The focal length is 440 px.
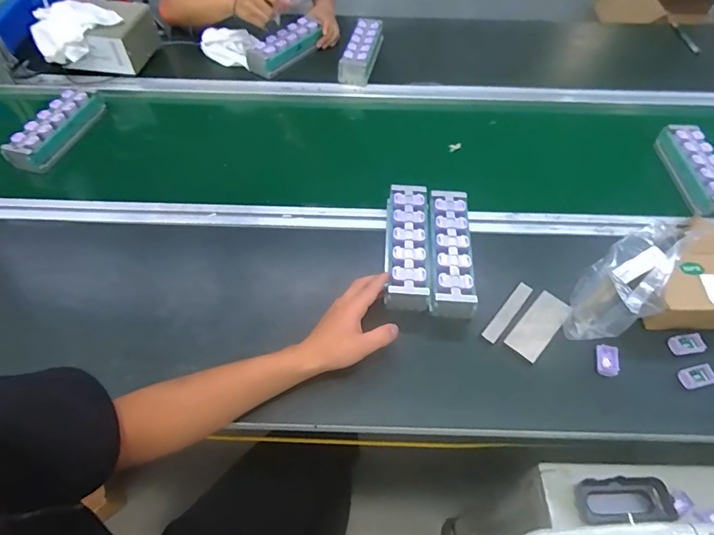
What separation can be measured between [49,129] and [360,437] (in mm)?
710

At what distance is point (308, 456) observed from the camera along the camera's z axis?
2.173ft

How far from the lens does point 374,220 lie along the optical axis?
0.686 metres

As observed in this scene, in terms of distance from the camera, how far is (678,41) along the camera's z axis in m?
1.052

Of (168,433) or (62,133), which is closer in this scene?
(168,433)

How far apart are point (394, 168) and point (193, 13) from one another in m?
0.530

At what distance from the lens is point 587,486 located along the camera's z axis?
1.846 ft

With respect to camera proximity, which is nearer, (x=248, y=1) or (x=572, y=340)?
(x=572, y=340)

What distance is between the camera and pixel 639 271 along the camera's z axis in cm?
51.6

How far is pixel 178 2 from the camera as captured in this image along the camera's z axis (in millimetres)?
910

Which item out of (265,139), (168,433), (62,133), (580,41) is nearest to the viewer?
(168,433)

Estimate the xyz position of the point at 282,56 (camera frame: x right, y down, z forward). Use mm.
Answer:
(-154, -435, 907)

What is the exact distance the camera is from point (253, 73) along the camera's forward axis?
0.905 m

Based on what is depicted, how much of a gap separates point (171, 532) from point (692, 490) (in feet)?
2.209

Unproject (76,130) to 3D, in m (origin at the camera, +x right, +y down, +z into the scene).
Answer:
(-0.504, -0.246, 0.792)

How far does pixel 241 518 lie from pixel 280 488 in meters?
0.063

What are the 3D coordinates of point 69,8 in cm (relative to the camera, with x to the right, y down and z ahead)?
(-52.3, -47.2, 80.4)

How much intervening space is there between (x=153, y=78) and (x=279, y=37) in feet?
0.882

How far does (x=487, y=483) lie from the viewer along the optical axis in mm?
1067

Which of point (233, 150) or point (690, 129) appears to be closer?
point (690, 129)

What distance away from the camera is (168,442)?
17.95 inches

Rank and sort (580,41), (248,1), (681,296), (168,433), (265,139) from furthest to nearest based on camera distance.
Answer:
(580,41), (265,139), (248,1), (681,296), (168,433)

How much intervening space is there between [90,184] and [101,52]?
32.8 cm
